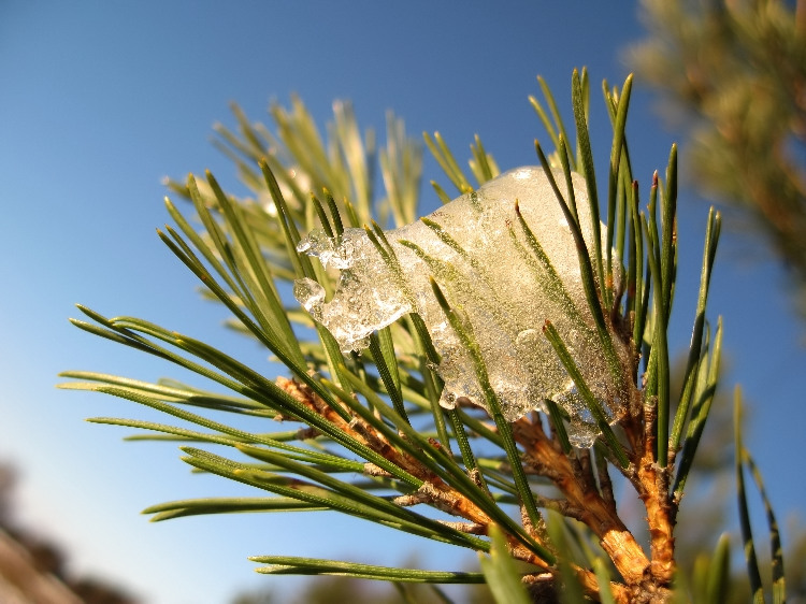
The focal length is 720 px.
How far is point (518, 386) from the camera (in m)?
0.101
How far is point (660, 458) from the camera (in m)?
0.095
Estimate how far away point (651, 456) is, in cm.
9.8
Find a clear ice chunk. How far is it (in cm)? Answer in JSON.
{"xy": [480, 296], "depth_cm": 9.7}
